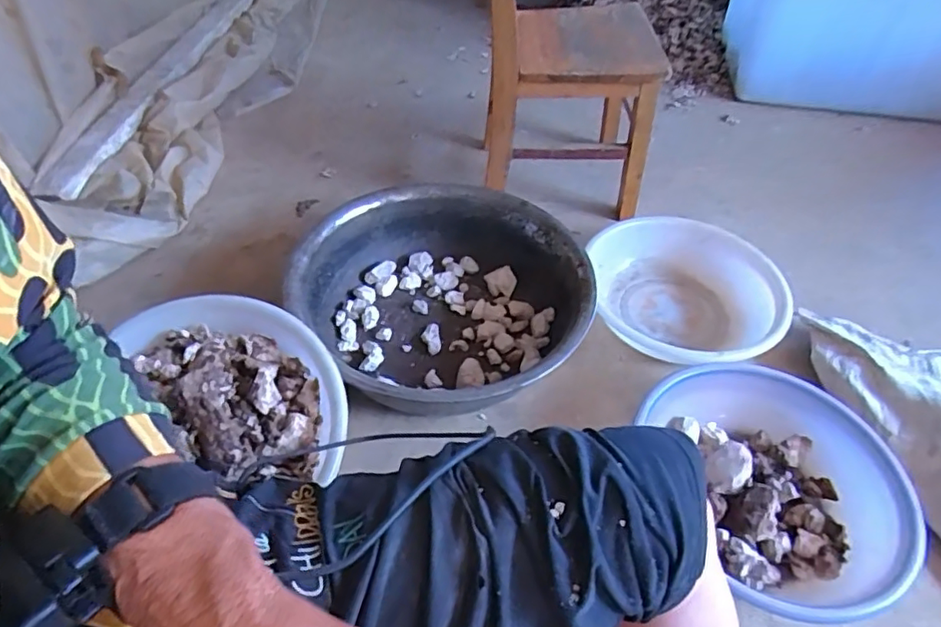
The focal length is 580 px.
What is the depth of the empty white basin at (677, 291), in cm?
96.4
